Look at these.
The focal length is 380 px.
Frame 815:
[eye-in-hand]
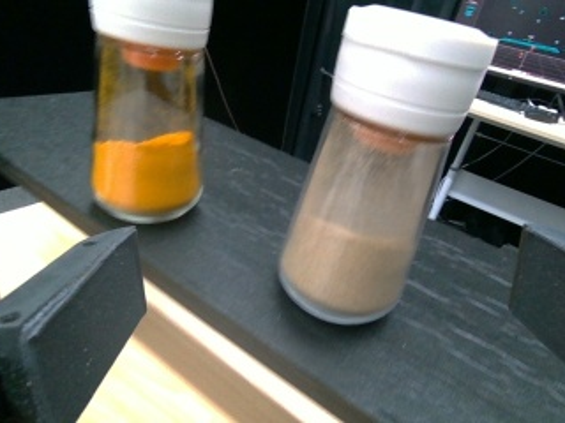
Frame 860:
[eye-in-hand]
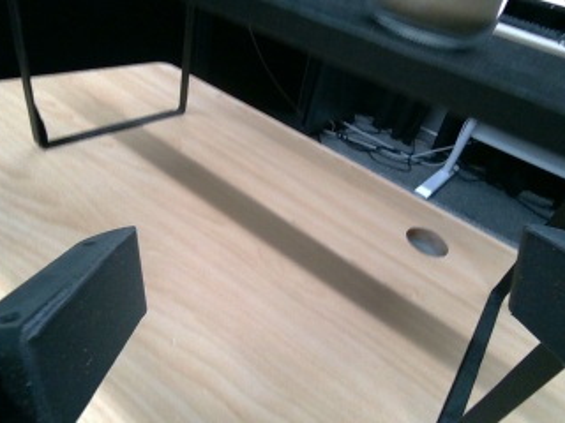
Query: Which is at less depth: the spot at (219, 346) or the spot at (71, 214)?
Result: The spot at (219, 346), by the look of it.
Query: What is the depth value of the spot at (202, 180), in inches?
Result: Approximately 15.7 inches.
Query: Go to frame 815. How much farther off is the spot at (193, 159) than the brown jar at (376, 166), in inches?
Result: By about 2.6 inches.
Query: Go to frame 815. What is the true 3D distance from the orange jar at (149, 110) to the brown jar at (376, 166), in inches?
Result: It comes to 4.3 inches.
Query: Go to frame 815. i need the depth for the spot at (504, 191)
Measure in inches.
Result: 69.3 inches, roughly.
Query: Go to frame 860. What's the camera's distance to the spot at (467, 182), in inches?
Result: It's about 74.1 inches away.
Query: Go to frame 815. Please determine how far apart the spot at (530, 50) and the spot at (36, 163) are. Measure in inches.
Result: Just about 74.1 inches.
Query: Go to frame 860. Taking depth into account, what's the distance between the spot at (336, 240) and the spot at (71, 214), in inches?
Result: They're about 9.3 inches apart.
